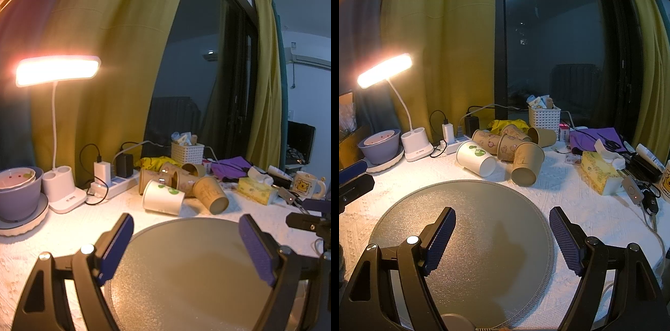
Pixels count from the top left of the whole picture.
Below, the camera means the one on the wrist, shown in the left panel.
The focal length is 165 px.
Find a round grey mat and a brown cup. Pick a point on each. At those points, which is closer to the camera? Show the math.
Round grey mat: at (199, 282), depth ≈ 19.2 cm
Brown cup: at (211, 195), depth ≈ 37.2 cm
Comparison: 19.2 < 37.2
Closer to the camera: round grey mat
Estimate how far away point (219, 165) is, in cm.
65.1
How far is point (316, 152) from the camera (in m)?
1.58
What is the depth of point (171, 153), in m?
0.64
